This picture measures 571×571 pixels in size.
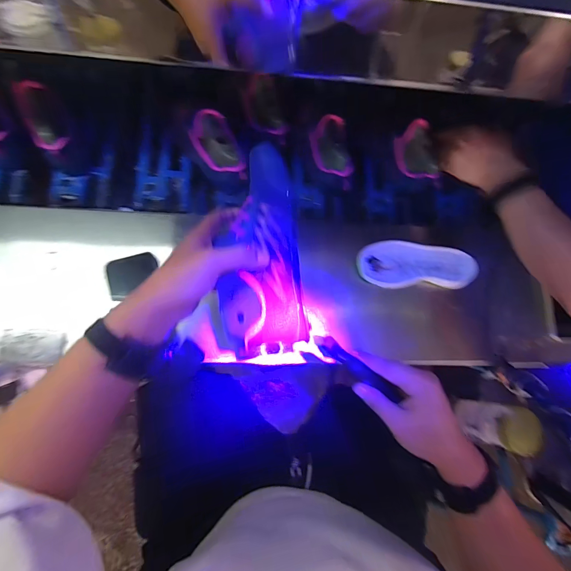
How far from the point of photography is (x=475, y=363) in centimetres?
60.0

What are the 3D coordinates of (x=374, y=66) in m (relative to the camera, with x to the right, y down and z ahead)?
(0.191, -0.471, 0.704)

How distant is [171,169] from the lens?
1.989 feet

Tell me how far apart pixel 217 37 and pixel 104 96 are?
30.0 cm

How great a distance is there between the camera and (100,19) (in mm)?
669

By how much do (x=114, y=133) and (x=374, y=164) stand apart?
49.2cm

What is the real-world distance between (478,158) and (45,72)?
0.729m

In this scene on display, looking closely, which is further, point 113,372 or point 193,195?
point 193,195

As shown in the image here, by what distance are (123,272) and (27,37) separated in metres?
0.538

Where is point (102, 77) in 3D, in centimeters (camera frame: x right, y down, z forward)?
(-33.3, -37.9, 59.6)

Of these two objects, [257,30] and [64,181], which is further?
[64,181]

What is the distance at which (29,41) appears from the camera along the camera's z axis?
2.107ft

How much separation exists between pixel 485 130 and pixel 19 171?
0.803 metres

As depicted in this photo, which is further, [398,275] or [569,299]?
[398,275]

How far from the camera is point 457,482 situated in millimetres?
355

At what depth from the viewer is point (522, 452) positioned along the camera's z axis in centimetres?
55.4

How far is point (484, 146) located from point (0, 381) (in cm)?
79.3

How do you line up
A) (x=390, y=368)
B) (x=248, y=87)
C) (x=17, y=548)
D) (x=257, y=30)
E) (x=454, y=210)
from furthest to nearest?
1. (x=454, y=210)
2. (x=248, y=87)
3. (x=257, y=30)
4. (x=390, y=368)
5. (x=17, y=548)

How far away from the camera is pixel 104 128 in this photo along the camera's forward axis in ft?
1.983

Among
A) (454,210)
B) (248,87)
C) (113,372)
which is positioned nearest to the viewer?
(113,372)

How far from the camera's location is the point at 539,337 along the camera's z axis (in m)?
0.578

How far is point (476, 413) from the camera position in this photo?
24.39 inches

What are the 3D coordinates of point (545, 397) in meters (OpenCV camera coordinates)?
(0.361, 0.156, 0.454)
